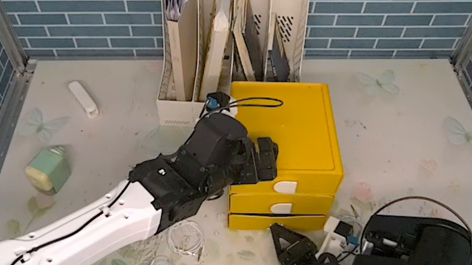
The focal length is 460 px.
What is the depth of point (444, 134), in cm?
109.1
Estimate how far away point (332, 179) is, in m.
0.768
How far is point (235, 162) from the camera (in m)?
0.701
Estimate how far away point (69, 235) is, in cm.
47.9
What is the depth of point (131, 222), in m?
0.520
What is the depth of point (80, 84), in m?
1.138
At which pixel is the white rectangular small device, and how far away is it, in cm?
(90, 109), 109.5 cm
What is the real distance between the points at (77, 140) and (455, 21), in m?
0.984
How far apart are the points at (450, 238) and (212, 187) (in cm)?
29.8
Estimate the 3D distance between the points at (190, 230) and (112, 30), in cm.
56.9
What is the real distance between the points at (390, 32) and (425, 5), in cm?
10.8
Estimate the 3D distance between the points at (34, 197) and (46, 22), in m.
0.456
